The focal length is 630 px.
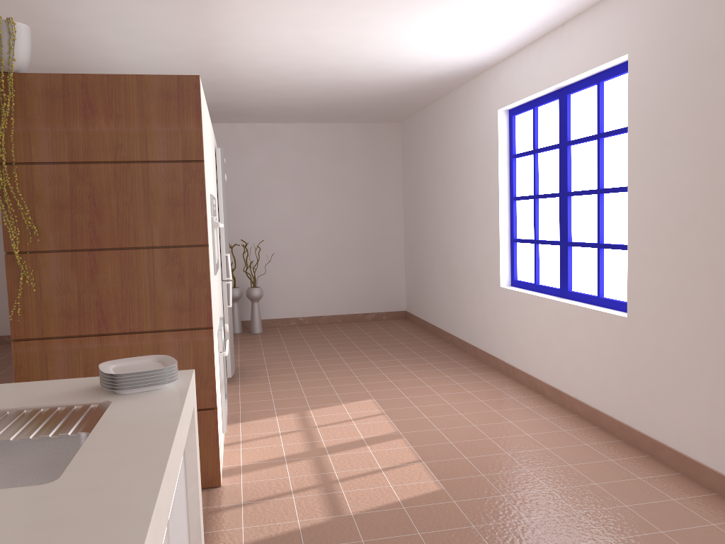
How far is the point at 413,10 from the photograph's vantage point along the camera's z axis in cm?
365

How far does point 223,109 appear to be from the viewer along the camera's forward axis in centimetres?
661

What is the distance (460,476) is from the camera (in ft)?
10.3

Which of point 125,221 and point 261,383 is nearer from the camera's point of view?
point 125,221

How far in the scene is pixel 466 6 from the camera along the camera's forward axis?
3609mm

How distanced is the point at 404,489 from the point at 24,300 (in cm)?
198

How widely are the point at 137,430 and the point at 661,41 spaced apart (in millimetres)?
2987

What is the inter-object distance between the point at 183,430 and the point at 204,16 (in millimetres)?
2757

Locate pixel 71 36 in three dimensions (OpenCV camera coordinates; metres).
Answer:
(-1.82, -1.47, 3.93)

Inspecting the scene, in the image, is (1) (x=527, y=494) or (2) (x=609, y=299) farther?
(2) (x=609, y=299)

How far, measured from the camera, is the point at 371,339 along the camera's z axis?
6788 mm

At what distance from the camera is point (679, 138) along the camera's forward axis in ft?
9.91

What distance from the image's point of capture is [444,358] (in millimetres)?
5795

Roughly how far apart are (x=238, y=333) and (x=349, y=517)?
486 cm

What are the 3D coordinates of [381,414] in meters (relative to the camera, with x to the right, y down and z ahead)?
(0.13, 0.95, 4.20)

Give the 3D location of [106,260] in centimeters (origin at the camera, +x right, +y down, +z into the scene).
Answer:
(-119, -5, 293)

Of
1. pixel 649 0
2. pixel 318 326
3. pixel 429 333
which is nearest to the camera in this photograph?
pixel 649 0

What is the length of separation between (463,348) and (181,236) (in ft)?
12.2

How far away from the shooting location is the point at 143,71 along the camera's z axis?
16.0ft

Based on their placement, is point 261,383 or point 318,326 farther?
point 318,326

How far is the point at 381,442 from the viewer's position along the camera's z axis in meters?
3.67

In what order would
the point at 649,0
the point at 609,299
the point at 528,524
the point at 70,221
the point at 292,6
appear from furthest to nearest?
the point at 609,299 → the point at 292,6 → the point at 649,0 → the point at 70,221 → the point at 528,524

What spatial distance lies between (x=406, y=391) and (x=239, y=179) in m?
3.97
